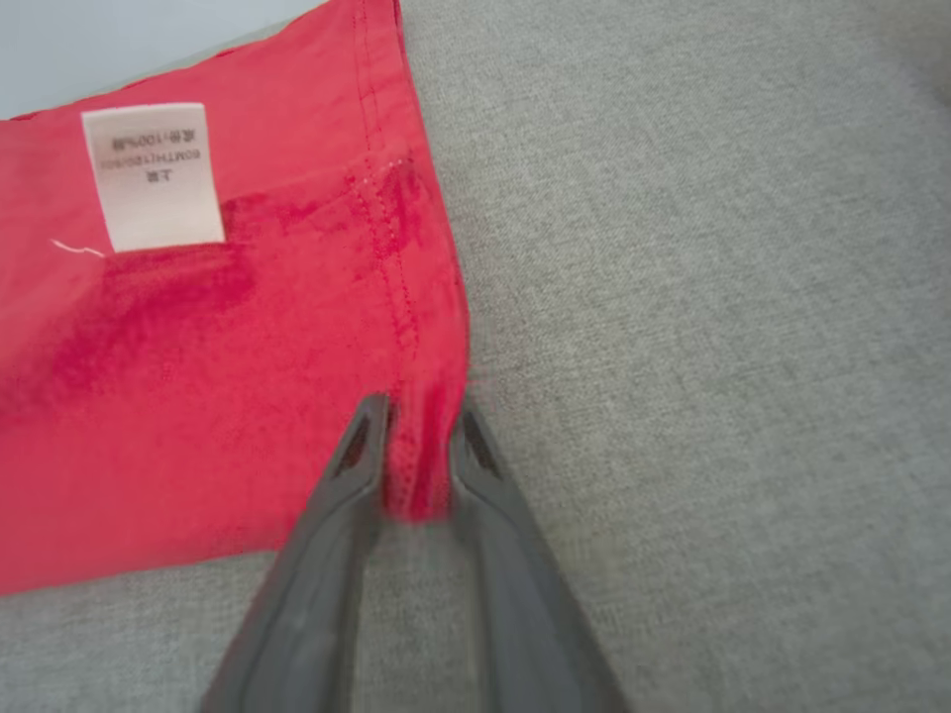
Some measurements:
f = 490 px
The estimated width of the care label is 2.6 cm.
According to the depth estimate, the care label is 10.9 cm from the camera.
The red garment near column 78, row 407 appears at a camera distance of 11.6 cm.
